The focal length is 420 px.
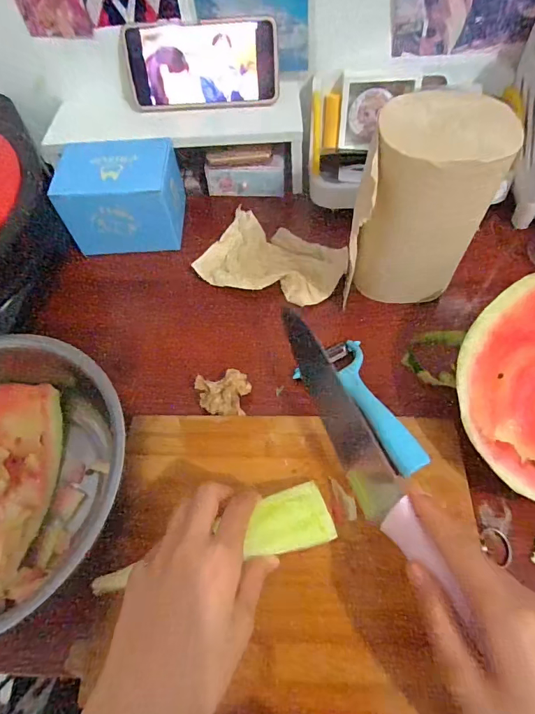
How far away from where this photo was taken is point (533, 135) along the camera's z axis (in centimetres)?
44.2

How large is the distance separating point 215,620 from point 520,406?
295mm

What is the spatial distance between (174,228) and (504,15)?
0.416 metres

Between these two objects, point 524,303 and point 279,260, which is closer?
point 524,303

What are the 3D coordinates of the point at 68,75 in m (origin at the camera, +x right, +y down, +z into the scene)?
(-0.241, -0.341, 0.509)

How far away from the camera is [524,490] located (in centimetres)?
29.7

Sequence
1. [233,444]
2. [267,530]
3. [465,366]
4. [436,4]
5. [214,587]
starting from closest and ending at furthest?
[214,587] → [267,530] → [465,366] → [233,444] → [436,4]

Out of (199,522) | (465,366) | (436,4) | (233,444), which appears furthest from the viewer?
(436,4)

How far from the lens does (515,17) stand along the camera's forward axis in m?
0.442

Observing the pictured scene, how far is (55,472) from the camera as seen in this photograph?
0.359m

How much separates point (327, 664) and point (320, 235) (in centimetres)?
45.4

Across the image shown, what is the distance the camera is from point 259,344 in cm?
42.3

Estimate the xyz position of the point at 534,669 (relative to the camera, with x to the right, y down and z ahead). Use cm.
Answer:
(12.6, 14.8, 19.8)

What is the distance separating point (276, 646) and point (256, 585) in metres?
0.063

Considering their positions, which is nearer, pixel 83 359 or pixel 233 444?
pixel 83 359

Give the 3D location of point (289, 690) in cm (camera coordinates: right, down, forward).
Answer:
(1.5, 22.0, 27.7)

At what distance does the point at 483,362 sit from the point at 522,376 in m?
0.049

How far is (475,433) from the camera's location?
1.038ft

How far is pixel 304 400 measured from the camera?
1.241 feet

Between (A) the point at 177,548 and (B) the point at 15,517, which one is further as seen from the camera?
(B) the point at 15,517

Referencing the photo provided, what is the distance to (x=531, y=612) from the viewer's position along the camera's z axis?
0.207 meters

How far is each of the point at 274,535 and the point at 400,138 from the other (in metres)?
0.305

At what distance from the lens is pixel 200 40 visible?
45.2cm
